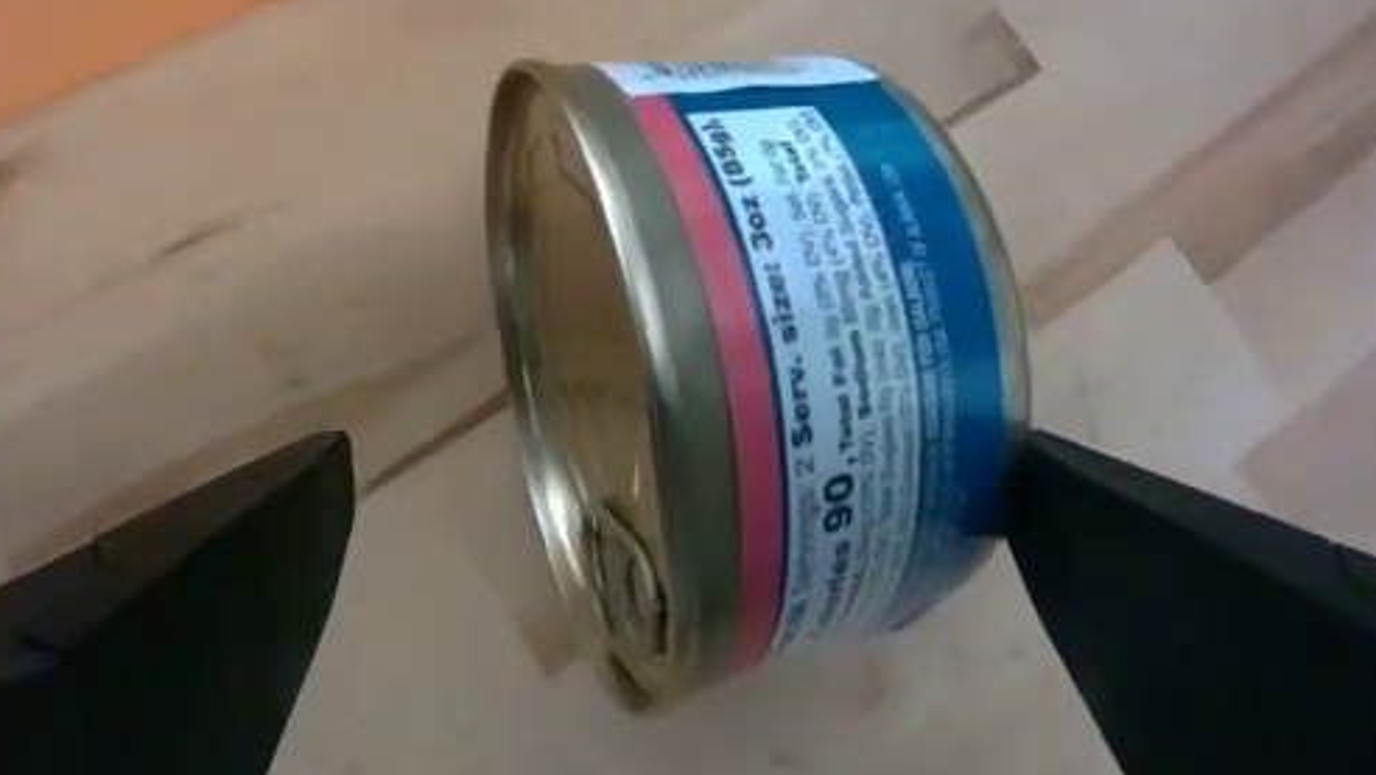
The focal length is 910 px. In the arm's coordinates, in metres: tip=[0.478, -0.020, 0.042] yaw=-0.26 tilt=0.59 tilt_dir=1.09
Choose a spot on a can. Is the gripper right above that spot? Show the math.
Can: at (773, 353)
Spot straight below the gripper: (681, 462)
Offset right in the image ≈ 0.003 m
Offset up in the image ≈ 0.009 m
Image right, in the arm's axes = (cos(yaw), sin(yaw)) = (cos(-0.26), sin(-0.26)) = (0.966, -0.257)
Image up, in the arm's axes = (-sin(yaw), cos(yaw)) = (0.257, 0.966)
Move = offset right × image right + offset up × image up = 0.003 × (0.966, -0.257) + 0.009 × (0.257, 0.966) = (0.005, 0.008) m
New position = tip + move = (0.478, -0.020) + (0.005, 0.008) = (0.483, -0.012) m
Length of the move = √(0.005² + 0.008²) = 0.009 m
Lined up (within 0.02 m)? 0.009 < 0.02, so yes
